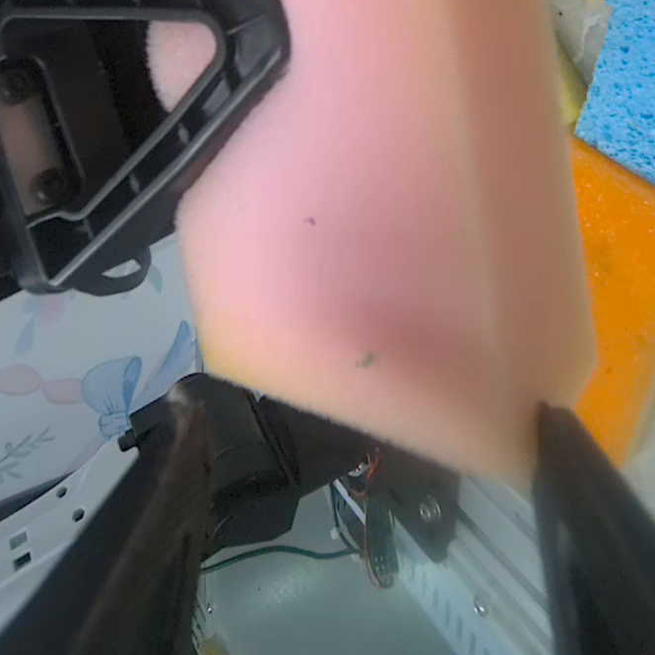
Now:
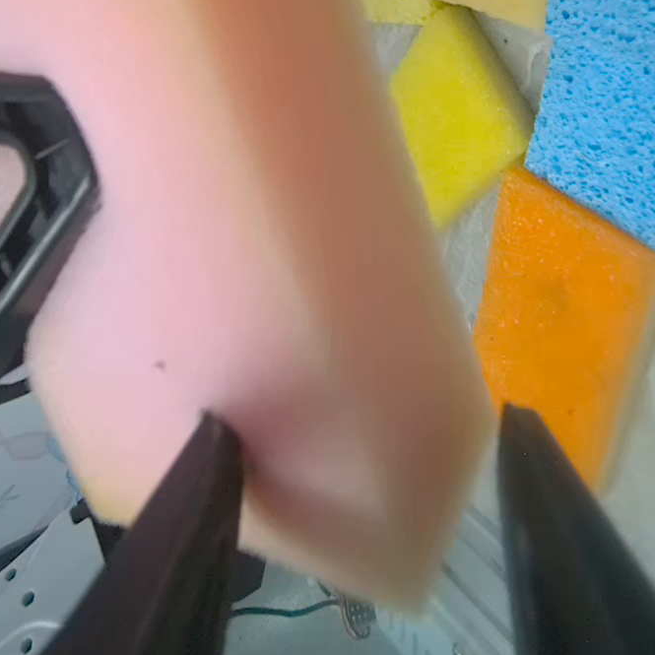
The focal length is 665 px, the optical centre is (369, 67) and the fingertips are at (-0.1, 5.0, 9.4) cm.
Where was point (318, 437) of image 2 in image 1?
[452, 292]
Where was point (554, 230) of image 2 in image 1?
[601, 195]
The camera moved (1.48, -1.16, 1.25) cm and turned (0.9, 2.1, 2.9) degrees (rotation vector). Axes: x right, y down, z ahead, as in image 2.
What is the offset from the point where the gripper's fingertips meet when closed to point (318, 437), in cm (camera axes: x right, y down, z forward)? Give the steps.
In image 1: (452, 292)
Lens distortion: small
With the camera's turn undone = (452, 292) rotated by (-0.9, -2.1, -2.9) degrees = (439, 299)
Shift in y = 299 - 437 = -138 px
Pixels from centre = 299 - 67 = 232 px
Depth = (focal length * move down - pixels from centre * move ahead) / shift = (665 * (-1.16) - 232 * 1.25) / (-138) = (-771.4 - 290) / (-138) = -1061.4 / (-138) = 7.7 cm
Right of the camera ≈ -0.6 cm
Down from the camera ≈ 4.0 cm
From the fingertips = (right, down, depth) - fingertips = (-0.6, 4.0, 7.7) - (-0.1, 5.0, 9.4) = (-0.5, -1.0, -1.7) cm
Between the fingers? maybe
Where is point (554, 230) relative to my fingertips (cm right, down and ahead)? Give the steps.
In image 1: (601, 195)
Lens distortion: small
With the camera's turn undone = (601, 195) rotated by (-0.9, -2.1, -2.9) degrees = (581, 193)
Shift in y = 193 - 230 = -37 px
Pixels from centre = 193 - 67 = 126 px
Depth = (focal length * move down - pixels from centre * move ahead) / shift = (665 * (-1.16) - 126 * 1.25) / (-37) = (-771.4 - 157.5) / (-37) = -928.9 / (-37) = 25.1 cm
Right of the camera ≈ 7.0 cm
Down from the camera ≈ 5.8 cm
From the fingertips = (right, down, depth) - fingertips = (7.0, 5.8, 25.1) - (-0.1, 5.0, 9.4) = (7.1, 0.8, 15.7) cm
Between the fingers? no
